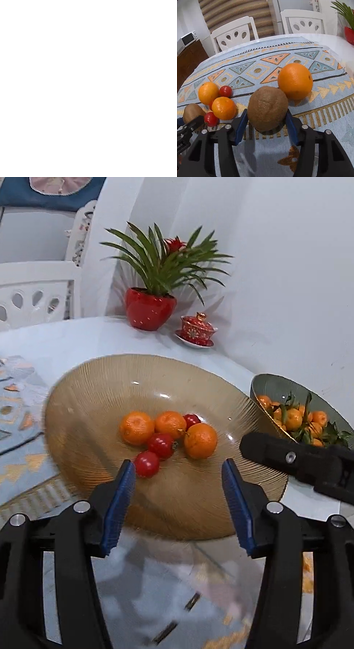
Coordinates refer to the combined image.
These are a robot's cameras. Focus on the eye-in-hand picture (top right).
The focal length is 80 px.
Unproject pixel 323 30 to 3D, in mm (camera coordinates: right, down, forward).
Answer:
(457, -460, 422)

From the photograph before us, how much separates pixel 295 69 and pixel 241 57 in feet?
0.71

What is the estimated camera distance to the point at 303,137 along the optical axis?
0.06 m

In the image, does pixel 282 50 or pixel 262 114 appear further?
pixel 282 50

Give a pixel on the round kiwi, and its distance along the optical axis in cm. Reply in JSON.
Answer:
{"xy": [267, 107], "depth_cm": 9.2}

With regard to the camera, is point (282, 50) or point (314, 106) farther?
point (282, 50)

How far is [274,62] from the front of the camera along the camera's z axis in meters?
0.21

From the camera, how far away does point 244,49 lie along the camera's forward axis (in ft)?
1.10

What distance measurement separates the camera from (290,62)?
0.639ft

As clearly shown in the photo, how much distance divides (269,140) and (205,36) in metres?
2.10

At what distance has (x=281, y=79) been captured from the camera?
0.12m

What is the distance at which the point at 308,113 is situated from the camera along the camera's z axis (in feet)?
0.38

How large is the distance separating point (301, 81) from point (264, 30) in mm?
1688

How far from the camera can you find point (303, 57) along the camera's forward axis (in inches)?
7.79

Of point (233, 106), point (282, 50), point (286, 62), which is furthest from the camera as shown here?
point (282, 50)

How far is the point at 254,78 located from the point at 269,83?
0.04 meters

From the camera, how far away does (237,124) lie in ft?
0.27

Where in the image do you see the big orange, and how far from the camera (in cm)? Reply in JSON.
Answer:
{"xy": [294, 80], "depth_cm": 10.8}

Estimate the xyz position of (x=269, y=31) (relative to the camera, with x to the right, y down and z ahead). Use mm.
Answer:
(84, -1118, 1379)
